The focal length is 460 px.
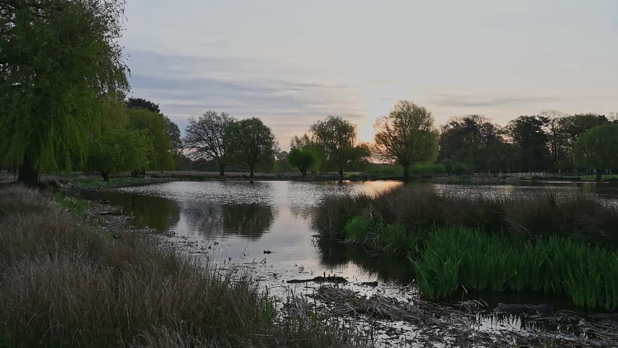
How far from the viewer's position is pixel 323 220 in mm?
20172

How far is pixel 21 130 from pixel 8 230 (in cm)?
1223

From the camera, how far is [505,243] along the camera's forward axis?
39.2 feet

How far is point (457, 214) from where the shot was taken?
1564cm

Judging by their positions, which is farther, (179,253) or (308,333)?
(179,253)

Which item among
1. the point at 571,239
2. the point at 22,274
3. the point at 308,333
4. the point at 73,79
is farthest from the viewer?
the point at 73,79

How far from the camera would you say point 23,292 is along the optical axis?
18.8 feet

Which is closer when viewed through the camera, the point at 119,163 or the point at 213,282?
the point at 213,282

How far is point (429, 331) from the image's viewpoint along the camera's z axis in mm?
7887

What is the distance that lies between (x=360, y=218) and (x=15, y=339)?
14361 mm

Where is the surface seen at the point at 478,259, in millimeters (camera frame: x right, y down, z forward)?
(3797, 1917, 10219)

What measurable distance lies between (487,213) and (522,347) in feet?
29.1

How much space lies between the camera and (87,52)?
835 inches

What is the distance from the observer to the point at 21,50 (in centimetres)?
2061

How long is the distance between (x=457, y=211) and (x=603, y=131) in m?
72.5

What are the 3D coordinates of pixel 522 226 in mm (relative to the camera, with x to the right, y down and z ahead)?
(6282, 1544, 13461)

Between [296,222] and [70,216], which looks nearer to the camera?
[70,216]

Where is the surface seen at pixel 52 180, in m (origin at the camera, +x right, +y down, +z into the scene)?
(-25.63, 0.65, 45.62)

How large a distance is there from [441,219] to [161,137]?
67.4 m

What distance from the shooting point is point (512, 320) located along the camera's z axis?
877cm

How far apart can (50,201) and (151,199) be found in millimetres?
17247

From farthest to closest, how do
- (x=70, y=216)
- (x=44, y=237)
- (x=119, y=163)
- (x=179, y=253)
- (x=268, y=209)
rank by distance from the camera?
(x=119, y=163), (x=268, y=209), (x=70, y=216), (x=44, y=237), (x=179, y=253)

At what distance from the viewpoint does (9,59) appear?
2127cm
